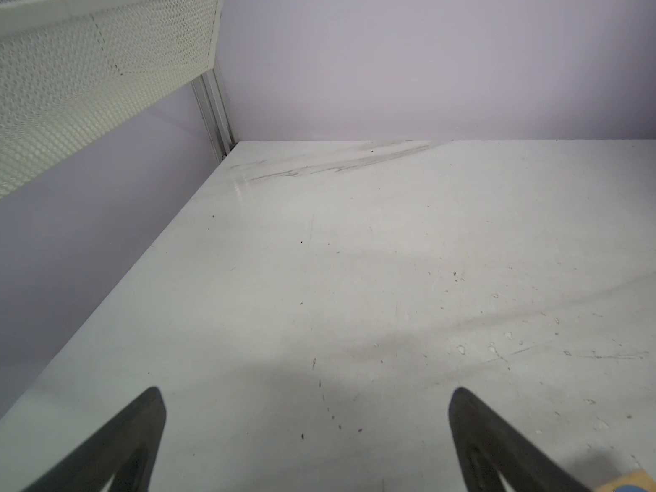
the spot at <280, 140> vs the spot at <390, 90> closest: the spot at <390, 90>
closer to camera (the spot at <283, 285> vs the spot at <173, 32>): the spot at <173, 32>
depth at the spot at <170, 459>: 15.9 cm
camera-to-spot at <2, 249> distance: 20.7 cm
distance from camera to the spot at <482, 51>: 34.0 cm
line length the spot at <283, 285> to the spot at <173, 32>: 18.5 cm
